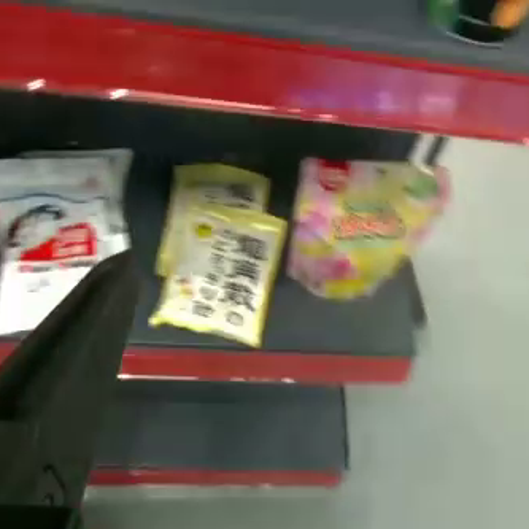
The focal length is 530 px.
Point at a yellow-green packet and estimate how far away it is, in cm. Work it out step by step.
Position in the image: (366, 223)
Edge pixels: (294, 222), (419, 236)
Apparent size = √((419 − 294)² + (236 − 222)²) = 126 px
Actual size ≈ 15.4 cm
Depth = focal length × actual size / apparent size = 530 × 15.4 / 126 = 64.8 cm
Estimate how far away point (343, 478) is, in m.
1.097
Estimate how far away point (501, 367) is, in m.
1.294
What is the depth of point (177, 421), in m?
0.980
